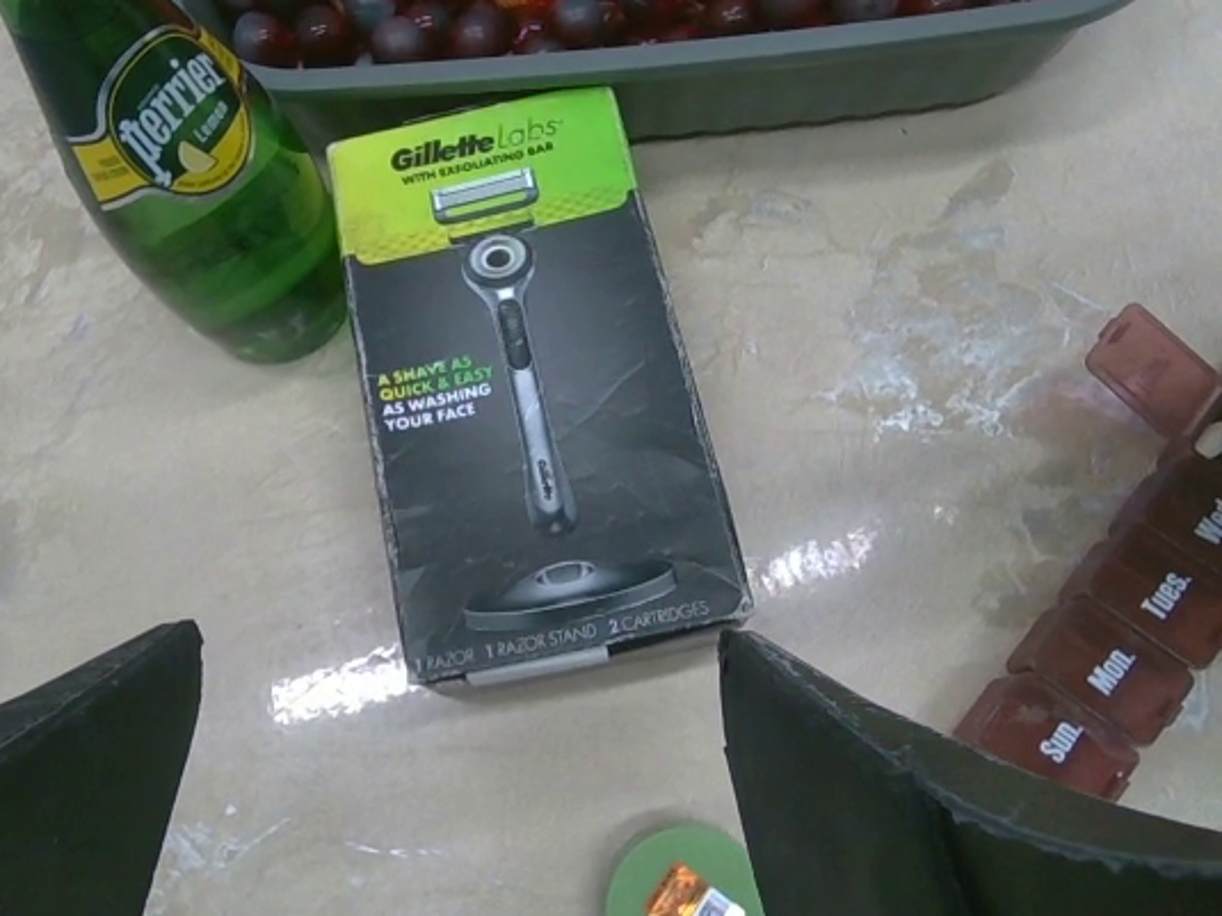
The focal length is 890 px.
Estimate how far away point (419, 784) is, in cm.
29.1
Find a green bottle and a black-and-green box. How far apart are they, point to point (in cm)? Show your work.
Green bottle: at (195, 177), depth ≈ 23.4 cm
Black-and-green box: at (560, 528), depth ≈ 25.5 cm
Difference in the image plane ≈ 13.5 cm
Depth difference = 25.5 - 23.4 = 2.1 cm
Straight-line distance = √(difference in the image plane² + depth difference²) = √(13.5² + 2.1²) = 13.7 cm
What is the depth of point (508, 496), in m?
0.259
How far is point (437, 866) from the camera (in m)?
0.283
